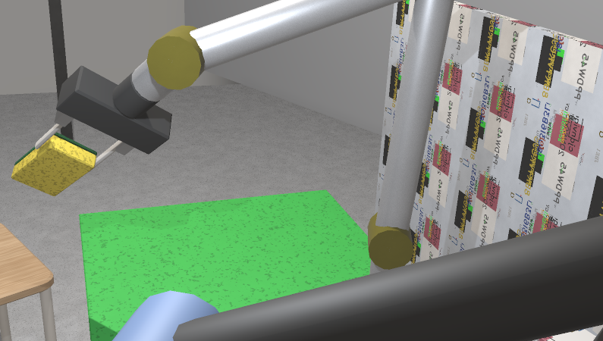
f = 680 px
Question: The spot at pixel x=59, y=245 further away than the spot at pixel x=446, y=2?
[A] No [B] Yes
Answer: [B] Yes

Question: Give me the depth of the sponge at x=54, y=164.
[A] 222.7 cm [B] 149.5 cm [C] 100.3 cm [D] 331.9 cm
Answer: [C] 100.3 cm

Question: Check whether the distance from the camera to the spot at pixel x=480, y=27 is below 200 cm.
[A] No [B] Yes
Answer: [B] Yes

Question: Compute the depth of the spot at pixel x=411, y=175 in camera coordinates.
[A] 95.6 cm [B] 198.1 cm
Answer: [A] 95.6 cm

Question: Which object has the greater depth, the spot at pixel x=421, y=150 or the spot at pixel x=35, y=270?
[A] the spot at pixel x=35, y=270 [B] the spot at pixel x=421, y=150
Answer: [A] the spot at pixel x=35, y=270

